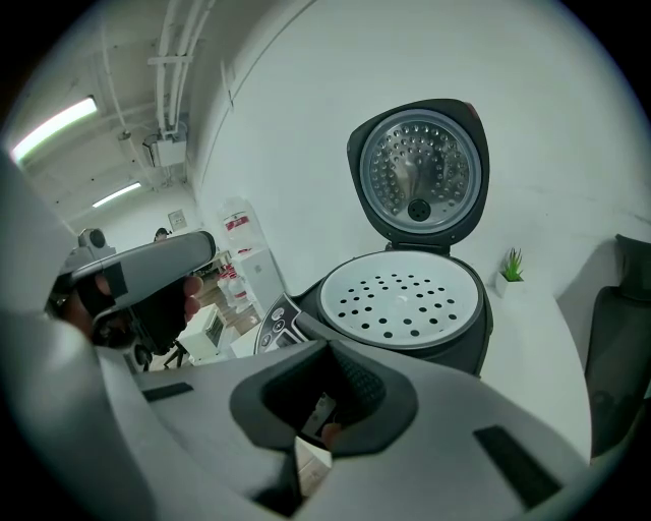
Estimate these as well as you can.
1. Please tell me the depth of point (289, 197) as seen from the camera. In inches, please. Reply in plain English.
Around 33.7 inches.
2. which one closer to camera, point (271, 246) or point (302, 239)? Reply in plain English.
Point (302, 239).
3. Compared with point (273, 213), is point (222, 154) farther from the camera? Reply YES or NO.
YES.
4. Report the point-to-point distance between point (302, 239) and point (222, 154). In inches, please. Reply in plain English.
Estimated: 56.7 inches.
5. I want to know how far point (289, 197) is from point (273, 213). In inches, please. Reply in plain English.
9.9 inches
6. Estimate the distance that separates point (271, 246) and point (273, 236). In inches, please. Reply in plain English.
The distance is about 5.4 inches.
